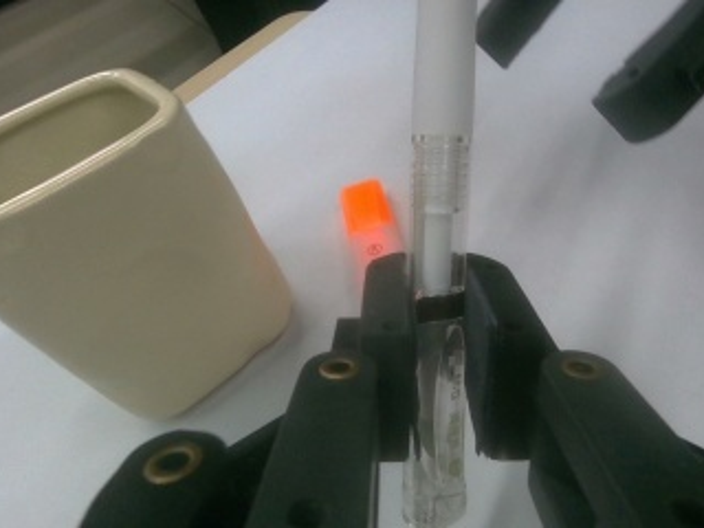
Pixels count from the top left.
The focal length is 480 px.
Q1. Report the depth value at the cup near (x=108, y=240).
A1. Roughly 14.6 centimetres.

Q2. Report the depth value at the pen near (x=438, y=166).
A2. Roughly 8.5 centimetres.

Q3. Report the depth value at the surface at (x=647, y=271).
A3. Roughly 18.7 centimetres.

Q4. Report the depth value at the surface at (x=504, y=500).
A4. Roughly 14.6 centimetres.

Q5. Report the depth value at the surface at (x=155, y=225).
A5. Roughly 15.2 centimetres.

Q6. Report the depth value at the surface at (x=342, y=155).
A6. Roughly 31.1 centimetres.

